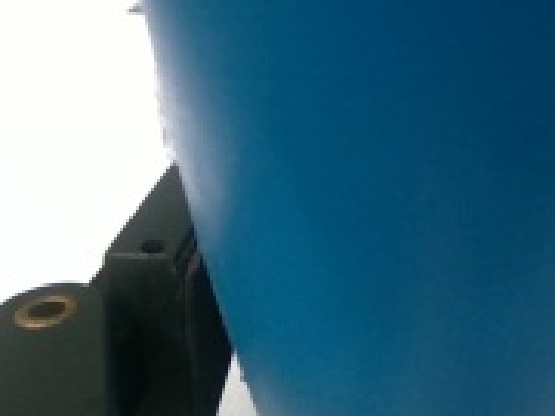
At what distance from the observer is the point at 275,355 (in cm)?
6.9

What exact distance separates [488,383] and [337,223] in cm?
2.0

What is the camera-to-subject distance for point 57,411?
2.46 inches

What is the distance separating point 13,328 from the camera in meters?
0.07

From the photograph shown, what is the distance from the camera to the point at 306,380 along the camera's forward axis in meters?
0.07

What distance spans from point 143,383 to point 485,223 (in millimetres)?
51

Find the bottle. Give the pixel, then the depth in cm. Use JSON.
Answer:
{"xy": [482, 87], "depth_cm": 4.1}

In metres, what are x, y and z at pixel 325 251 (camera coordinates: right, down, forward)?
(0.004, 0.003, 0.055)

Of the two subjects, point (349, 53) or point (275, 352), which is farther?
point (275, 352)

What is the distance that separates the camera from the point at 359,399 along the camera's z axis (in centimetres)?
6.4

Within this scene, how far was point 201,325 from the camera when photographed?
8.4 cm

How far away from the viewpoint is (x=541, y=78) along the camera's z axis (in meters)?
0.04

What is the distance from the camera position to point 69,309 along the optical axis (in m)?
0.08

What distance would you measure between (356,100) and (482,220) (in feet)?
0.04

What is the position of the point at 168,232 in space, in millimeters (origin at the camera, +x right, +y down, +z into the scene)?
(-13, 3, 86)

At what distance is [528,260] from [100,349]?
43mm
